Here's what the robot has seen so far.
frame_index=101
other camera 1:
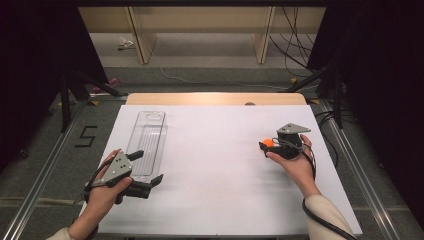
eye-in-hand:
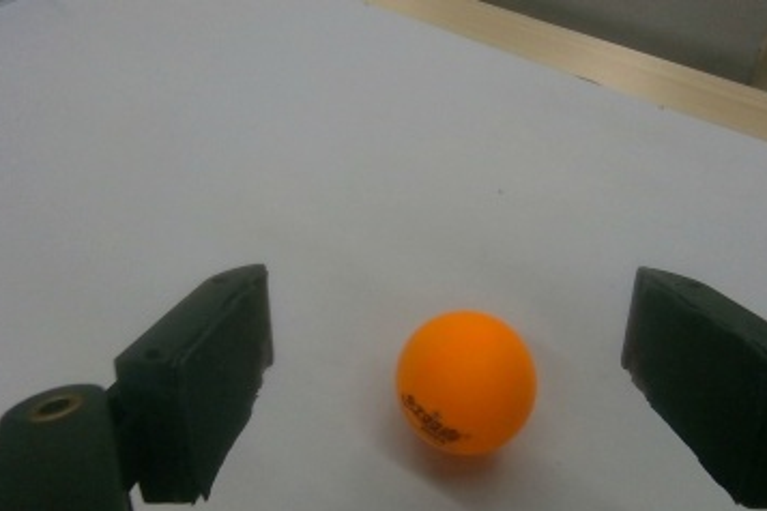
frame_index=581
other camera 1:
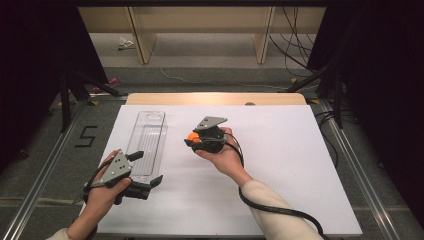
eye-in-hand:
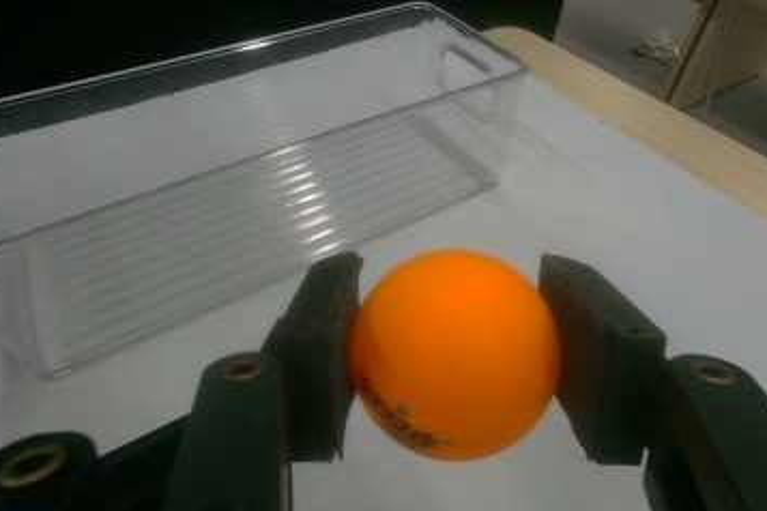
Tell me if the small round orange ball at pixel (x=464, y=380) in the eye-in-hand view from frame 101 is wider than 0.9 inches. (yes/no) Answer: yes
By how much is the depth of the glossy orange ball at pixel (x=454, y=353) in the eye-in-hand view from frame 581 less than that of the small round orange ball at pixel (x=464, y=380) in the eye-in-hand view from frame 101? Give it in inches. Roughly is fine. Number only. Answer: 2
